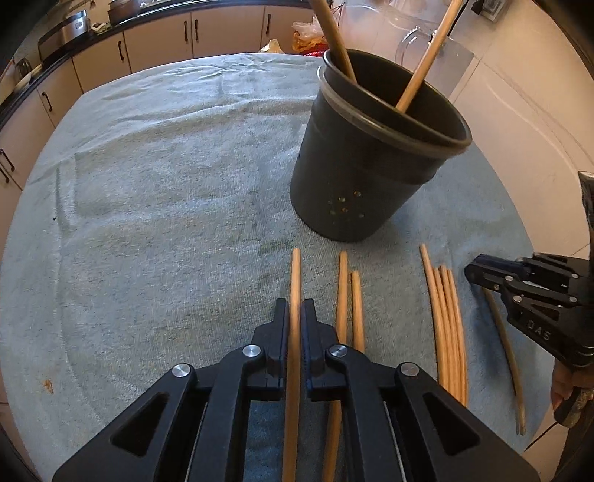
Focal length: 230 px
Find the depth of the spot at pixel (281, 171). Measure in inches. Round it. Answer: Around 7 in.
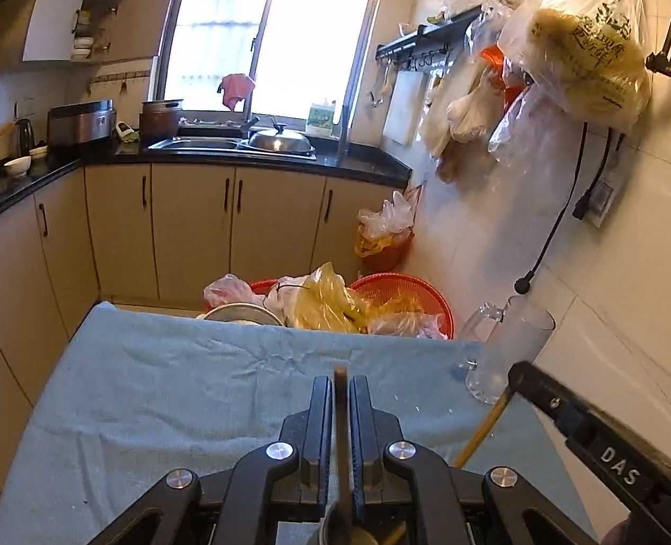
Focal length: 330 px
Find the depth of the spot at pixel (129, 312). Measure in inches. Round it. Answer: Around 17 in.
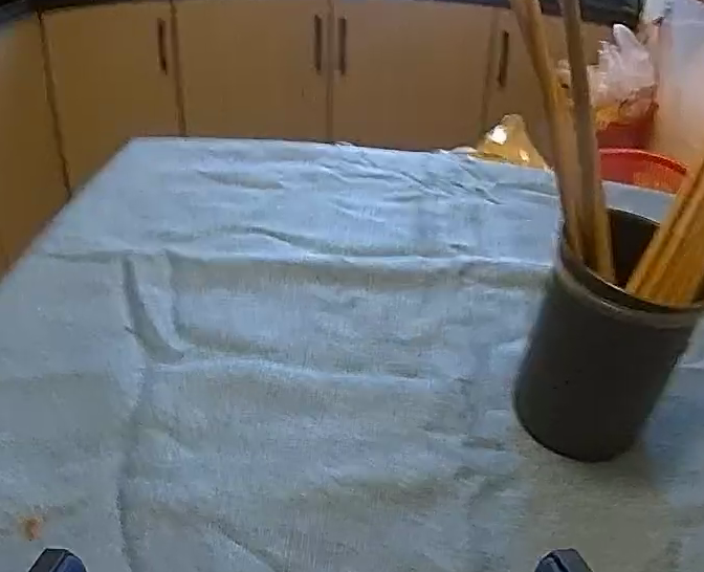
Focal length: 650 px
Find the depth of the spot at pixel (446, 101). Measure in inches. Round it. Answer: Around 58 in.
